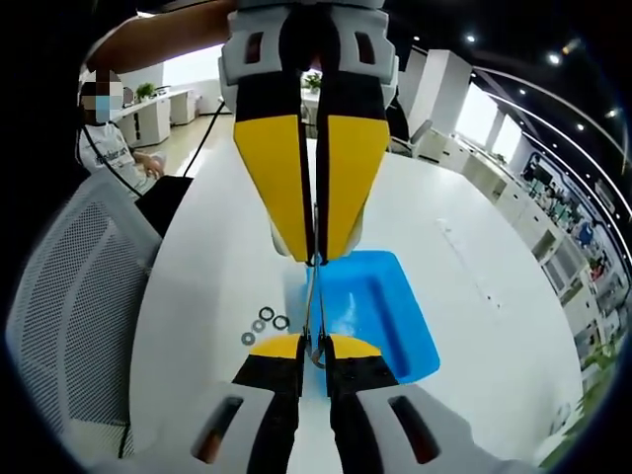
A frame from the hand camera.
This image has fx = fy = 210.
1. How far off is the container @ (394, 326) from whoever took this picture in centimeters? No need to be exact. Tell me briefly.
Somewhere near 24 cm.
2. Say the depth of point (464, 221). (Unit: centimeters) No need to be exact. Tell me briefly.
51 cm or so.
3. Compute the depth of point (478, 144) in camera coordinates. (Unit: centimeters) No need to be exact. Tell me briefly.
It's about 355 cm away.
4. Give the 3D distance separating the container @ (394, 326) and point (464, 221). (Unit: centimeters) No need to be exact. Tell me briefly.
Looks like 46 cm.
